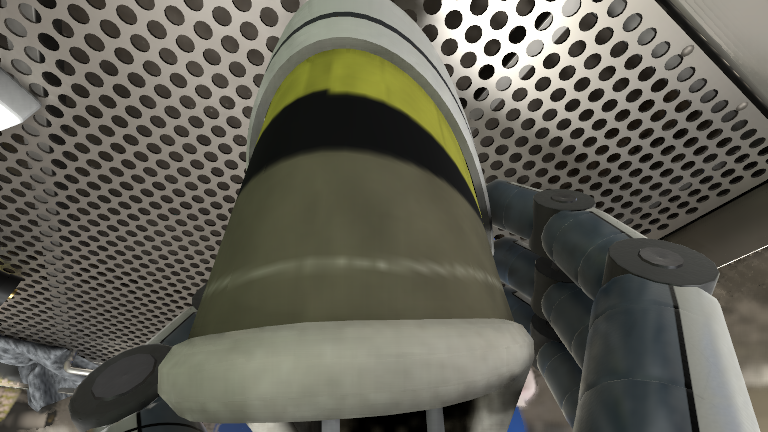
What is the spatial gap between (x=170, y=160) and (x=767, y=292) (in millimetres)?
401

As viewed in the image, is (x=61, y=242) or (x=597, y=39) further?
(x=597, y=39)

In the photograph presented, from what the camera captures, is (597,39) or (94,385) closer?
(94,385)

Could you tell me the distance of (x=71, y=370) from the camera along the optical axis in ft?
1.38

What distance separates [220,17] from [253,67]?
15.0cm

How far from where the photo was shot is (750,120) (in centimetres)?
21.1

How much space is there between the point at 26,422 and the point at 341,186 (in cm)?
61.7

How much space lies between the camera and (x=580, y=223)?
8.6 cm

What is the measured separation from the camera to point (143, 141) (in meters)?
0.21

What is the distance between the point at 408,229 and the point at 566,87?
19.2cm

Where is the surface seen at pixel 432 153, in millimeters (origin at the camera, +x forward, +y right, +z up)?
(61, 9, 11)

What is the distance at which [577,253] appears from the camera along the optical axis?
82 mm

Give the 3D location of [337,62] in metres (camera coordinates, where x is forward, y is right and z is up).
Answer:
(0.066, -0.009, 0.029)

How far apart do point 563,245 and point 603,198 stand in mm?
208

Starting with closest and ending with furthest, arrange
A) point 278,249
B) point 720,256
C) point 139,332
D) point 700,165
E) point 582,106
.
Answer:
point 278,249, point 582,106, point 700,165, point 720,256, point 139,332

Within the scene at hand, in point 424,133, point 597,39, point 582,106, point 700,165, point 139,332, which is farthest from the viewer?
point 139,332

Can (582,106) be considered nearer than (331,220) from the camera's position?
No

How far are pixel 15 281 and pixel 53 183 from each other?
13.2 cm

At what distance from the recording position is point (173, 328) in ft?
0.31

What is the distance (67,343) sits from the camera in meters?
0.42

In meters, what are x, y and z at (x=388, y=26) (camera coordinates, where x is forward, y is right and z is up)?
(0.075, 0.001, 0.041)

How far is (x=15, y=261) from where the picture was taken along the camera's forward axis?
299 millimetres

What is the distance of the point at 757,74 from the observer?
190mm
